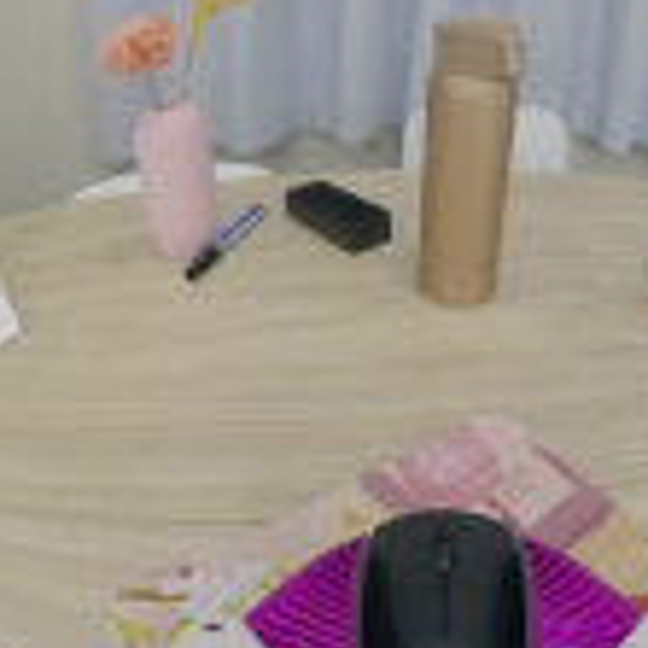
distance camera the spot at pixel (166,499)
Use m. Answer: 0.268 m
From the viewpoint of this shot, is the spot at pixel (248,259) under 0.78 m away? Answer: yes
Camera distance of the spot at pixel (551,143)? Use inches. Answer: 37.4 in
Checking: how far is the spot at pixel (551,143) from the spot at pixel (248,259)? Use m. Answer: 0.787 m
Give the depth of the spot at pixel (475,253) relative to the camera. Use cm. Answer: 36.1 cm
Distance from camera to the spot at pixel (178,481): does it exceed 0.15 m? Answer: yes
